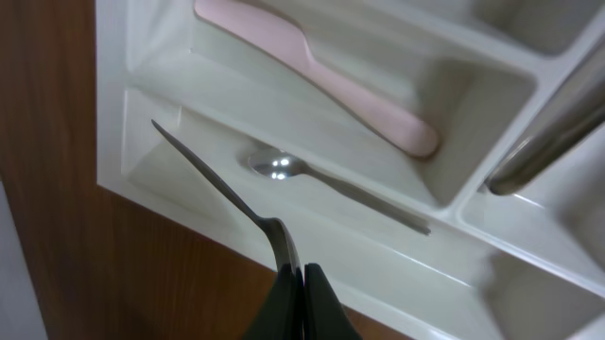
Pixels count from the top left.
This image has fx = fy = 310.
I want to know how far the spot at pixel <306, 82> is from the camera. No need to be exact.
20 cm
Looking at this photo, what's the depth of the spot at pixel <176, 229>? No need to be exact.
30 cm
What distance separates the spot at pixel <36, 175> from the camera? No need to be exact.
32 cm
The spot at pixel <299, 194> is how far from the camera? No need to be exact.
24 cm
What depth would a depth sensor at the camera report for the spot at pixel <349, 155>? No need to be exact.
19 cm
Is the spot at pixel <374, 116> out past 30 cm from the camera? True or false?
false
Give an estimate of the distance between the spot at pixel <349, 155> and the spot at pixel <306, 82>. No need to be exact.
6 cm
